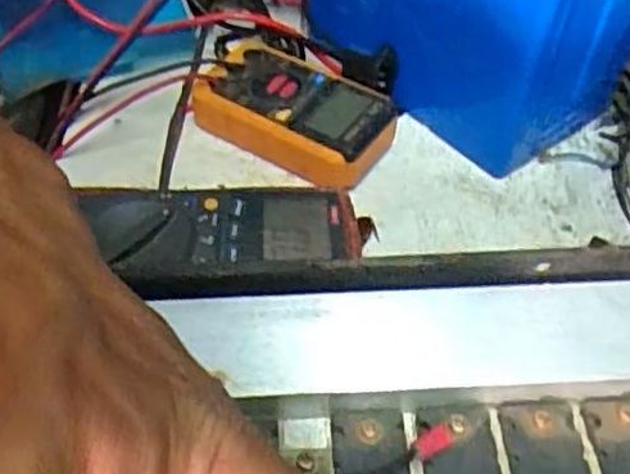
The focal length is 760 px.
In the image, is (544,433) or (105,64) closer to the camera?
(544,433)

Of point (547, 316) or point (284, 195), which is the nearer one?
point (547, 316)

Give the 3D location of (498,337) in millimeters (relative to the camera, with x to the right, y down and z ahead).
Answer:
(52, 28, 214)

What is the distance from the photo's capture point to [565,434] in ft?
0.66

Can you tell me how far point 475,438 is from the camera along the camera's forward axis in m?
0.20

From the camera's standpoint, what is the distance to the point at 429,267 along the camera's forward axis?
223 mm

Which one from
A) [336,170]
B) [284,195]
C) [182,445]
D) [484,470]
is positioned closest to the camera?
[182,445]

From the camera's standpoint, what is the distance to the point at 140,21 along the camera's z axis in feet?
1.70

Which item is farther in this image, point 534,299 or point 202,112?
point 202,112

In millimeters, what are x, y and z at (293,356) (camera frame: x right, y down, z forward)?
(-6, 33, 209)

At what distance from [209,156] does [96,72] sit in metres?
0.10

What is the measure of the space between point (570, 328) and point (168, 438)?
0.12 m

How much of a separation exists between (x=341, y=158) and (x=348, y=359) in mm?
218

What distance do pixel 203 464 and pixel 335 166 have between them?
28.8cm

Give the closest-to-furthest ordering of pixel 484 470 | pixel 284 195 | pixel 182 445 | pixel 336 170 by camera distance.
pixel 182 445 → pixel 484 470 → pixel 284 195 → pixel 336 170

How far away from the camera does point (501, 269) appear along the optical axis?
8.87 inches

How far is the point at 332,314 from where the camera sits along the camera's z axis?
21.9cm

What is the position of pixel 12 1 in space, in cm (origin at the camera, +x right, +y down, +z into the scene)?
(-20.7, -16.1, 51.3)

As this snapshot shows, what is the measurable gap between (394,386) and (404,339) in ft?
0.05

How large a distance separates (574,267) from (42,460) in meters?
0.16

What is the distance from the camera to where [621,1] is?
0.40 meters

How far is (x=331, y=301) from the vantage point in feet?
0.73

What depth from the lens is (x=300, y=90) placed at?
443 millimetres
